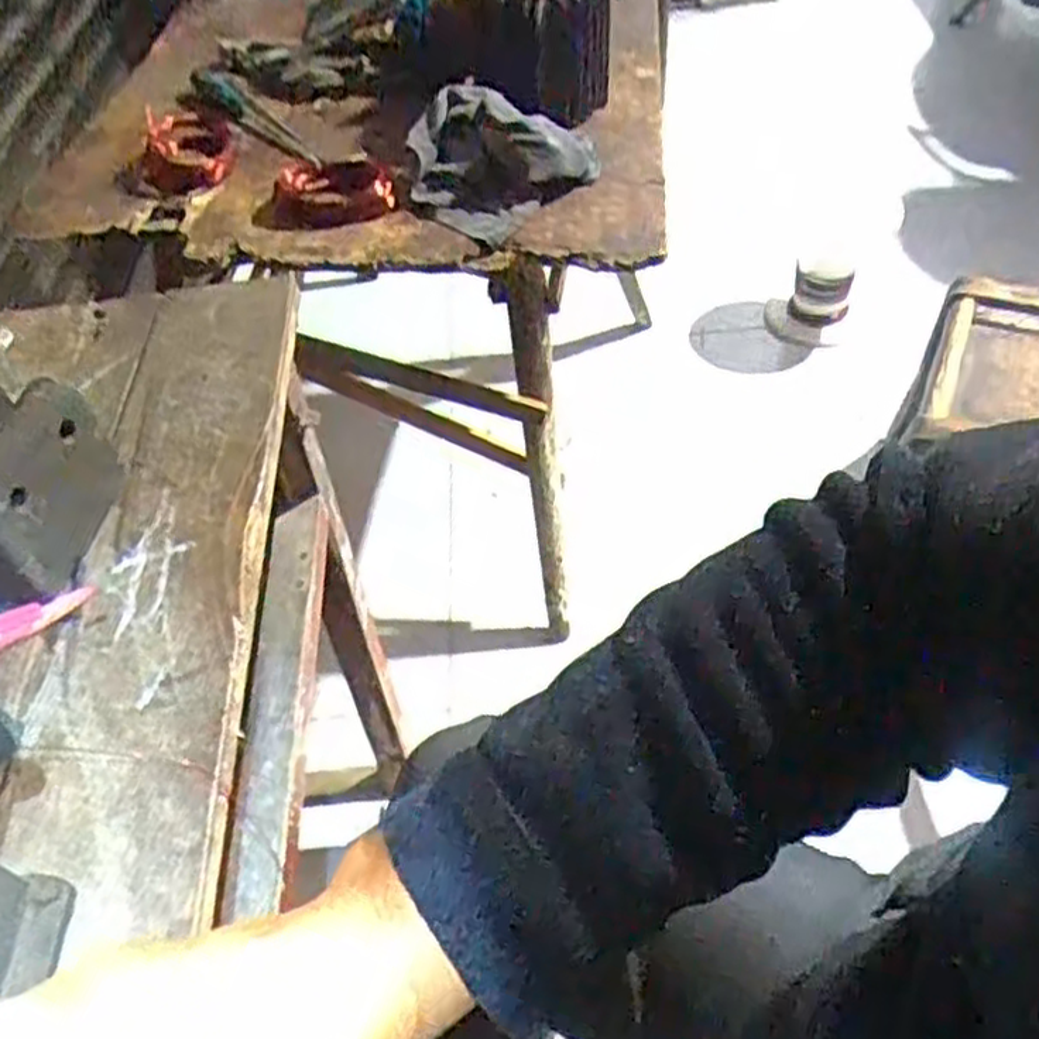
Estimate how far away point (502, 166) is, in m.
0.981
